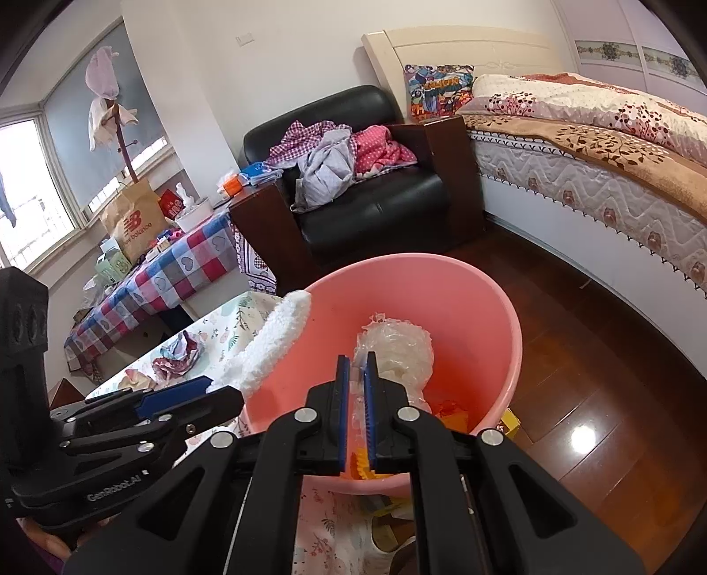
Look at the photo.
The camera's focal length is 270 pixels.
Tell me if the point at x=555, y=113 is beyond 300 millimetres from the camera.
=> Yes.
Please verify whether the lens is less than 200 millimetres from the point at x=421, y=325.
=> No.
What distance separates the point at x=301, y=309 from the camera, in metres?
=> The camera is 0.16 metres from the point at x=301, y=309.
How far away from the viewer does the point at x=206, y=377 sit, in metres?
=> Somewhere near 0.15 metres.
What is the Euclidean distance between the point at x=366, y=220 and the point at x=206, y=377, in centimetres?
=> About 81 centimetres apart.
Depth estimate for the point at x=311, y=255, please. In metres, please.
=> 0.92 metres.
